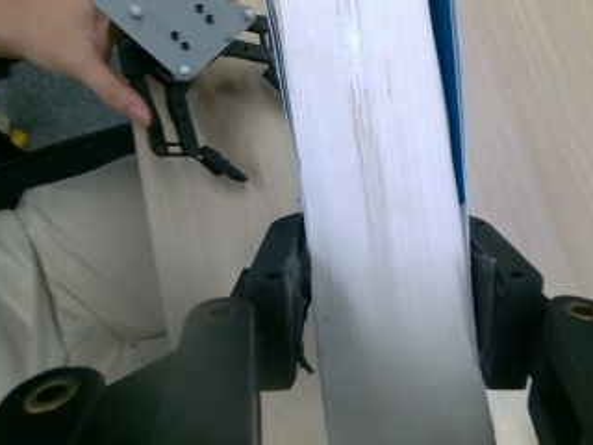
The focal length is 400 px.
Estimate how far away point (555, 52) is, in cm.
35.2
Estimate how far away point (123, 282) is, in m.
0.407
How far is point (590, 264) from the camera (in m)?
0.315
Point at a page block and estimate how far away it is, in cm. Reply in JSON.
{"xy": [378, 241], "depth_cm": 8.8}
